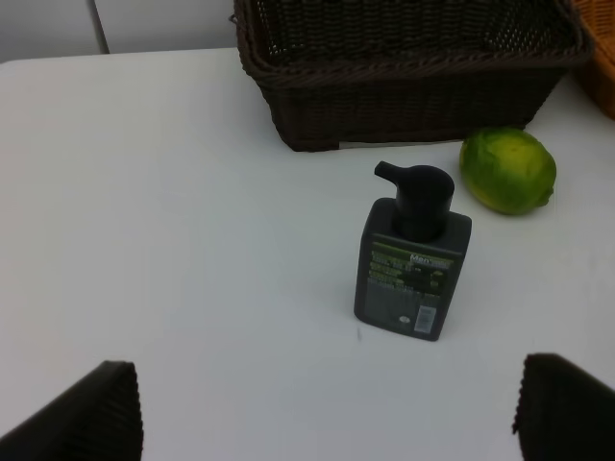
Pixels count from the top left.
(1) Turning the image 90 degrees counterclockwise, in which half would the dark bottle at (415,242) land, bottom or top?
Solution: Top
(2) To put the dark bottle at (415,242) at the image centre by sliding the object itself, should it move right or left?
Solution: Left
